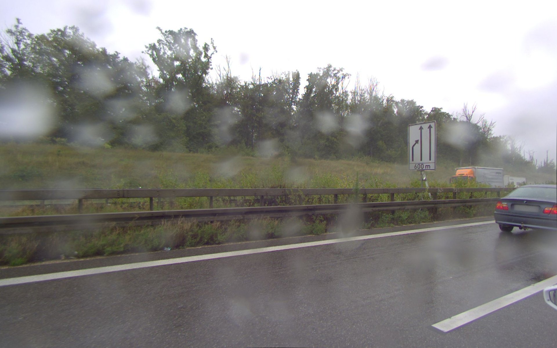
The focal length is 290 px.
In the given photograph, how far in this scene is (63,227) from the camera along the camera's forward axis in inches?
207

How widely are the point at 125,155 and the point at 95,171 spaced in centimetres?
536

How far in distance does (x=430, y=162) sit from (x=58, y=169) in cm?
3029

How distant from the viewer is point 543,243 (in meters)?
6.93

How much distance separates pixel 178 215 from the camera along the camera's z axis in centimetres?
632

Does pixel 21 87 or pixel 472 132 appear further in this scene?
pixel 21 87

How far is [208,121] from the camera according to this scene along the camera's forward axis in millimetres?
61061

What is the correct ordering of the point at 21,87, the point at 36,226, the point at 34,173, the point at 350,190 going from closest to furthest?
the point at 36,226 → the point at 350,190 → the point at 34,173 → the point at 21,87

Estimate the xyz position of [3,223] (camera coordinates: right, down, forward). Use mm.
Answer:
(-4756, 777, 4903)

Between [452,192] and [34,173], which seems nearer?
[452,192]

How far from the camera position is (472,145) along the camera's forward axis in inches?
448

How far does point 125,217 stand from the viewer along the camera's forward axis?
5854mm

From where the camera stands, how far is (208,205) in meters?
7.04

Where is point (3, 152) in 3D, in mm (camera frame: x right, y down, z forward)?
(-25903, -2120, 26673)

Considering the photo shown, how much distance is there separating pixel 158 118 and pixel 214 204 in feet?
145

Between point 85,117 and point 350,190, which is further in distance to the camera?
point 85,117

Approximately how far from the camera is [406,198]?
10.2 m

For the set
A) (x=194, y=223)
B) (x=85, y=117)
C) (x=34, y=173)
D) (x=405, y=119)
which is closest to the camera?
(x=194, y=223)

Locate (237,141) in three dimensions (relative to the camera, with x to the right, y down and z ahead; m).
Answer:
(-9.64, -7.41, 63.33)

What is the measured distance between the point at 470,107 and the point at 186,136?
41327 mm

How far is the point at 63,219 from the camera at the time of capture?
17.3ft

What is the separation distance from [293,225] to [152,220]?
135 inches

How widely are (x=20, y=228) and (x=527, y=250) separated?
1094 centimetres
